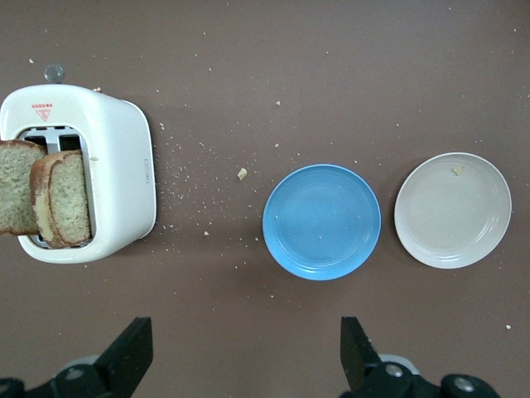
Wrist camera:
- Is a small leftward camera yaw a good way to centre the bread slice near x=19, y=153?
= yes
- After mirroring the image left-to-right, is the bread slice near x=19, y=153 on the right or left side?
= right
